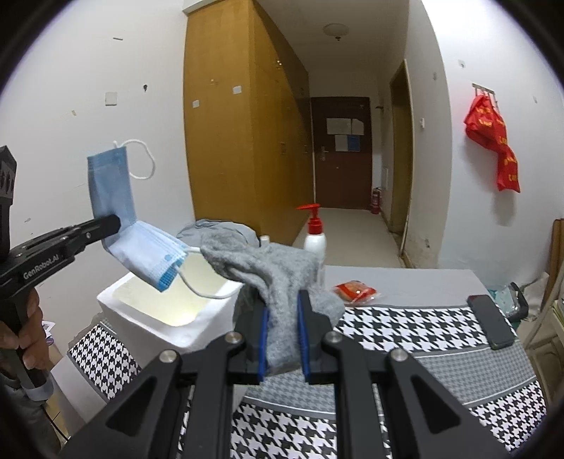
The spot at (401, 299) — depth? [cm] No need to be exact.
Close to 41 centimetres.
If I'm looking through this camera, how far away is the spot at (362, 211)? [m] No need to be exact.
Estimated at 3.67 metres.
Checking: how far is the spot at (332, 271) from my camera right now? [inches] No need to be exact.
Depth: 21 inches.
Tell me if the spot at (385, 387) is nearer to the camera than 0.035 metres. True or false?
false
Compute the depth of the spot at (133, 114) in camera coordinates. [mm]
The camera is 935 millimetres from the spot at (133, 114).
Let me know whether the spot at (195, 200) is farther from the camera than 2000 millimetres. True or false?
false
